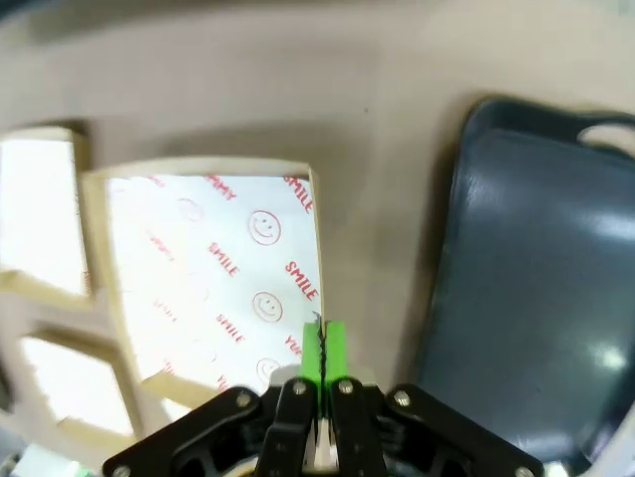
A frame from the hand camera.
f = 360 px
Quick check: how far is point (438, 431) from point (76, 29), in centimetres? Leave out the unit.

32.8

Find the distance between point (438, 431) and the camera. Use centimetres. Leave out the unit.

8.0

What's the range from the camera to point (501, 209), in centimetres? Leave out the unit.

22.9

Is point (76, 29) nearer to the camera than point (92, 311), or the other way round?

point (76, 29)

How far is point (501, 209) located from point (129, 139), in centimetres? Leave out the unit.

26.7

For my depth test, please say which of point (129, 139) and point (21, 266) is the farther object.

point (21, 266)

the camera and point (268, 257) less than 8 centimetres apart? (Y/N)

N

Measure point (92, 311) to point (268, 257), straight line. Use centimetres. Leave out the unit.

22.5

